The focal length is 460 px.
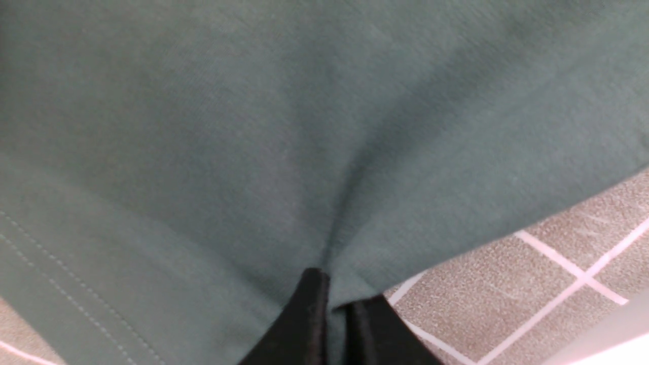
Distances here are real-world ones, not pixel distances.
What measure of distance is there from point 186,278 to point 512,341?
0.368 ft

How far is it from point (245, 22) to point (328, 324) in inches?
2.84

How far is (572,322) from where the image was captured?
0.15 metres

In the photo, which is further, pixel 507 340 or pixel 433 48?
pixel 507 340

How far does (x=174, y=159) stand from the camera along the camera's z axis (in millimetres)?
126

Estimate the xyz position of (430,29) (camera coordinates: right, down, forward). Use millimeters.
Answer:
(23, -36, 103)

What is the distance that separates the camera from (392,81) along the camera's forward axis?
0.356 feet

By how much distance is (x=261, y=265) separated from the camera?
136 millimetres

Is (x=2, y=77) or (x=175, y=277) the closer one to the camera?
(x=2, y=77)

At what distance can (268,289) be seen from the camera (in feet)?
0.46

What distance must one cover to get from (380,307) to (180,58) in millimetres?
76

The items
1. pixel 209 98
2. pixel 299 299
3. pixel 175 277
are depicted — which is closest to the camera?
pixel 299 299

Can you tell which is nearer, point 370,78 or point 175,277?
point 370,78

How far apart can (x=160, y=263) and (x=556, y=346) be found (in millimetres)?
138

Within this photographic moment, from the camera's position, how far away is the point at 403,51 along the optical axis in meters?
0.11

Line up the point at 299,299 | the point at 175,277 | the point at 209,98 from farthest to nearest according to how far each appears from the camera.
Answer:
1. the point at 175,277
2. the point at 209,98
3. the point at 299,299

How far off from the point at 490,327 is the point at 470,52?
97 mm

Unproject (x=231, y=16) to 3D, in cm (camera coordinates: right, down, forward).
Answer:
(-2.2, -4.1, 10.8)

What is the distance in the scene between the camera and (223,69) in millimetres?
113

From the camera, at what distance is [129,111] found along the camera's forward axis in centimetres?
12.1

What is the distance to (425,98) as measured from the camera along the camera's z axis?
109mm

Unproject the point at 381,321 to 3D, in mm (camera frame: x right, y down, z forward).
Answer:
(11, 25, 88)
